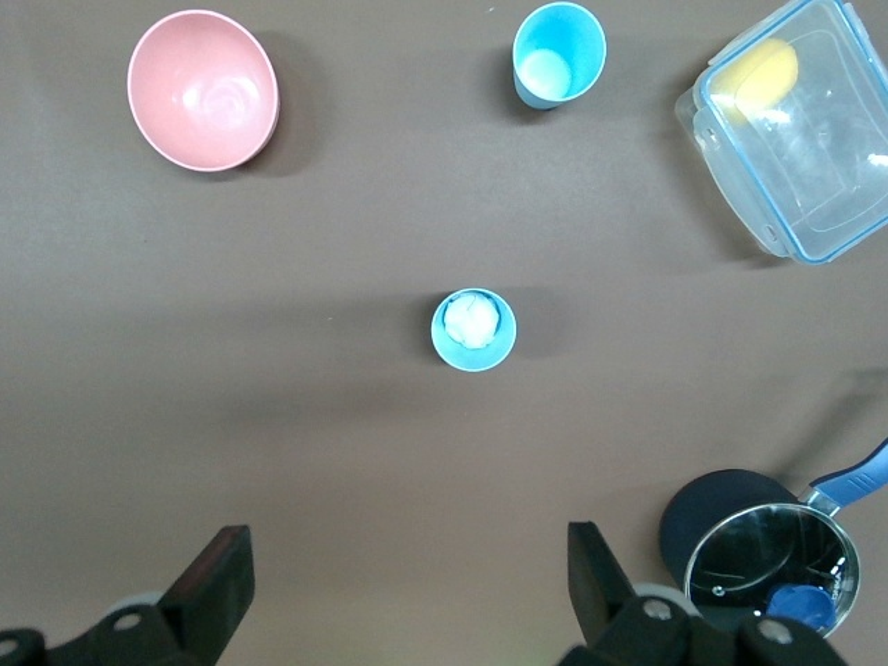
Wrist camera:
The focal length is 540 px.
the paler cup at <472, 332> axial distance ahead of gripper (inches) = 15.1
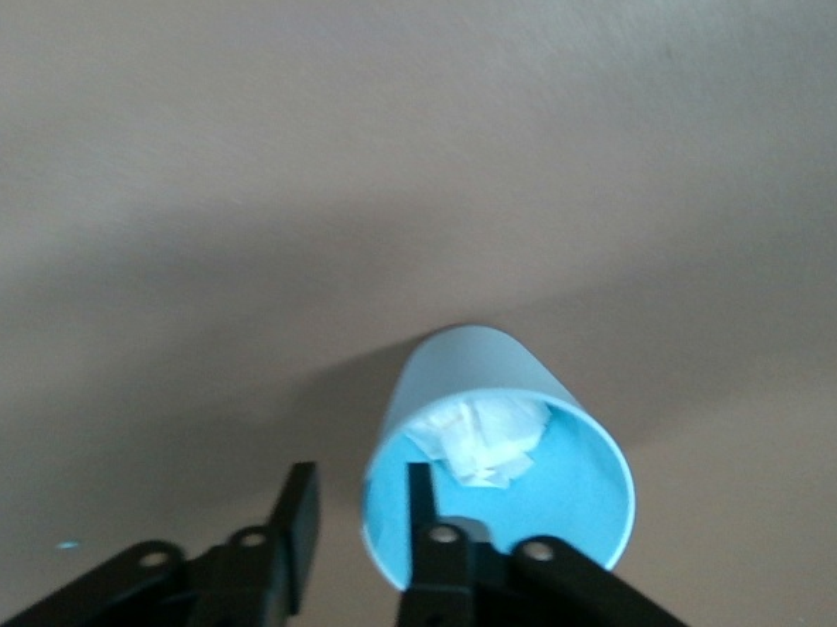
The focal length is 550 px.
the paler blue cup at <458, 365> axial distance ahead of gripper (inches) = 0.7
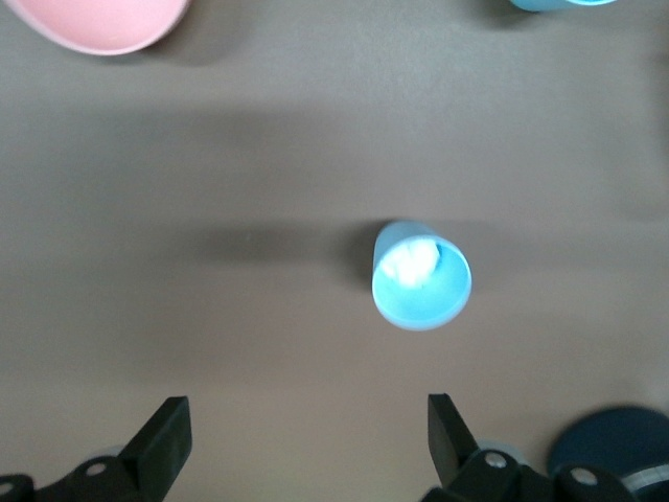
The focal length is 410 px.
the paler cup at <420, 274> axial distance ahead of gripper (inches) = 8.1
